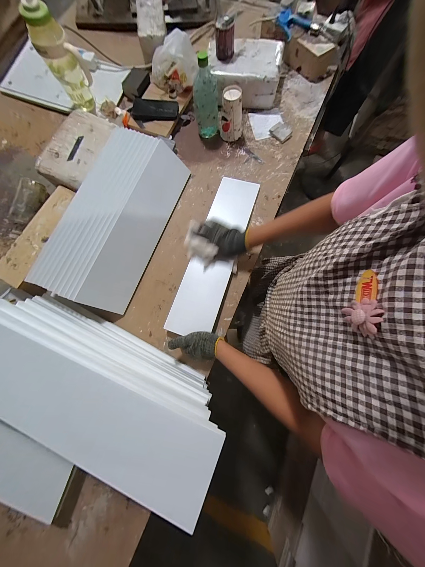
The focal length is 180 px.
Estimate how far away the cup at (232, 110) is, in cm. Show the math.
Edge pixels: (231, 85), (231, 142)
Actual span ≈ 20.2 cm
Span in the image = 142 - 85 = 57 px
Depth = focal length · actual span / span in the image = 180 · 20.2 / 57 = 63.8 cm
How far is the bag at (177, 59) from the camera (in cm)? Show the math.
Edge pixels: (174, 29), (174, 97)
Actual span ≈ 25.6 cm
Span in the image = 97 - 29 = 68 px
Depth = focal length · actual span / span in the image = 180 · 25.6 / 68 = 67.8 cm
